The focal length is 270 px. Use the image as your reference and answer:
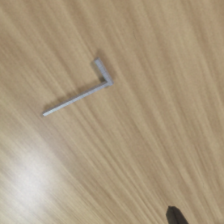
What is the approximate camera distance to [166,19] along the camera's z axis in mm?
164

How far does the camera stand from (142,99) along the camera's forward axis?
7.75 inches

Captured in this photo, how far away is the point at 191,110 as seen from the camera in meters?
0.206

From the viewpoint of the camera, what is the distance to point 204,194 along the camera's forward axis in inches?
10.62

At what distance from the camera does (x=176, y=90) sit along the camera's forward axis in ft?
0.639

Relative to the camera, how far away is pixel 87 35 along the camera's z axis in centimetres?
16.5

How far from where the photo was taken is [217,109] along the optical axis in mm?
207

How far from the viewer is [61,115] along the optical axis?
200mm
